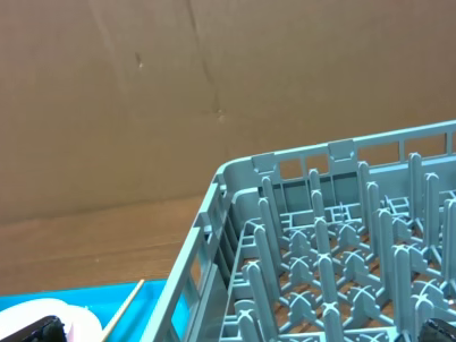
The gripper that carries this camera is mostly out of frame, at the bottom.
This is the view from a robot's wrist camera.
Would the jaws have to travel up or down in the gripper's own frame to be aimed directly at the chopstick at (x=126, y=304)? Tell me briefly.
Move down.
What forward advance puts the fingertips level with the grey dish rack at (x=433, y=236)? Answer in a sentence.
The gripper's remaining advance to be level with the grey dish rack at (x=433, y=236) is 244 mm.
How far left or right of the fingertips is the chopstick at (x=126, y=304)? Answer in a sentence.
Measured sideways from the fingers, the position of the chopstick at (x=126, y=304) is 118 mm to the left.
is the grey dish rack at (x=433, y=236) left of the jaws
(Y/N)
N.
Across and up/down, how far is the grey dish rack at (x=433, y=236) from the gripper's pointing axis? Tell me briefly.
It's 188 mm to the right and 109 mm down.
